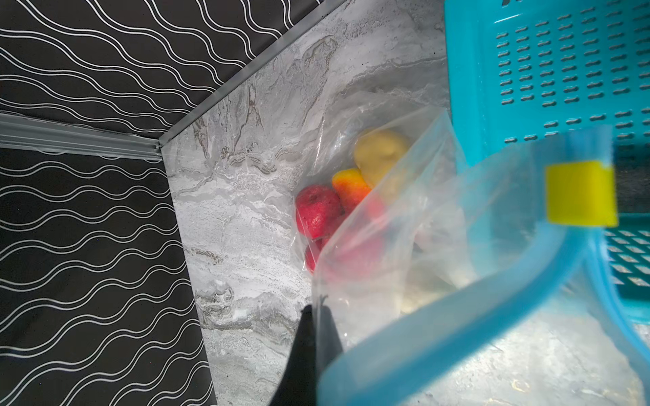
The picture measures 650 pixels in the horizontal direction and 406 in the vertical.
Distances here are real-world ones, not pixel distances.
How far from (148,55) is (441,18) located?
1.307 feet

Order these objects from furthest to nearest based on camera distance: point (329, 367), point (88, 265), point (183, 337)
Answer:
point (183, 337), point (88, 265), point (329, 367)

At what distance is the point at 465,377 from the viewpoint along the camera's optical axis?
24.6 centimetres

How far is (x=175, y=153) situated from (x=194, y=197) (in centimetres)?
9.8

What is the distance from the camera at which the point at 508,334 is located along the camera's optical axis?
229 millimetres

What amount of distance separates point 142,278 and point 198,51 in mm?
401

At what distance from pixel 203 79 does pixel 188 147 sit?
0.122 meters

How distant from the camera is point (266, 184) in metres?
0.360

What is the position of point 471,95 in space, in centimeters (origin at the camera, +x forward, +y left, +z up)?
(15.9, -10.7, 6.2)

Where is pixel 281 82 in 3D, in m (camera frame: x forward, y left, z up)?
(0.345, 0.057, 0.152)

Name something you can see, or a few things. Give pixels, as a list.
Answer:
- yellow potato [380,151]
- zipper [457,323]

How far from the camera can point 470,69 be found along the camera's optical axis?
0.157 metres

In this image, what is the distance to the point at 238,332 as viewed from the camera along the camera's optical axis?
38.9 centimetres

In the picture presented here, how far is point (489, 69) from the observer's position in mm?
232

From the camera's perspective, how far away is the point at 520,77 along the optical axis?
221mm

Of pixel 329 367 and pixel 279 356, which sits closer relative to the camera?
pixel 329 367

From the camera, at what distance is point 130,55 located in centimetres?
32.8

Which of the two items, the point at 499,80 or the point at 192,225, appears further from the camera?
the point at 192,225
